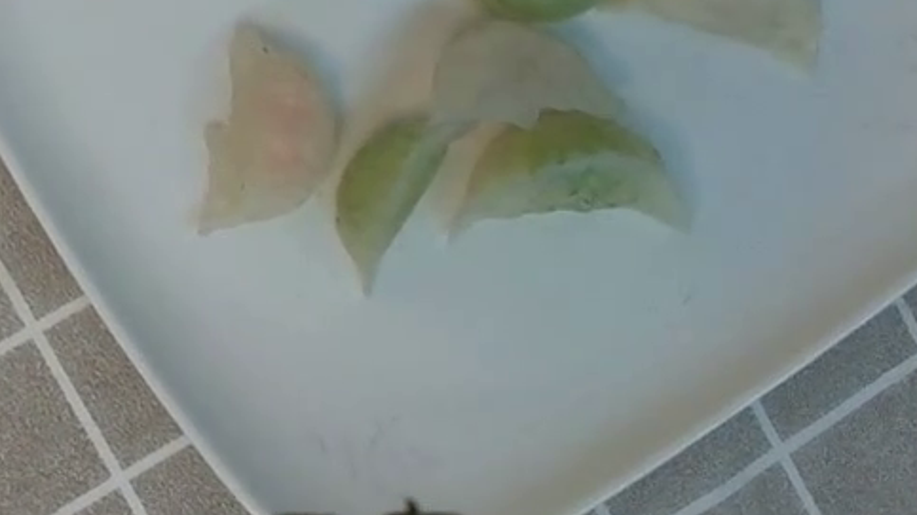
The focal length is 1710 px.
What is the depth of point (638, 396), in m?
0.398
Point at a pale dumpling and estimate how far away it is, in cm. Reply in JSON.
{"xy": [272, 141], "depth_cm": 38.3}
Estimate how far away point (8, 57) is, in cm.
37.8
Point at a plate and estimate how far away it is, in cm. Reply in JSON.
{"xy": [559, 337], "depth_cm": 39.5}
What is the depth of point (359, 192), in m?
0.380
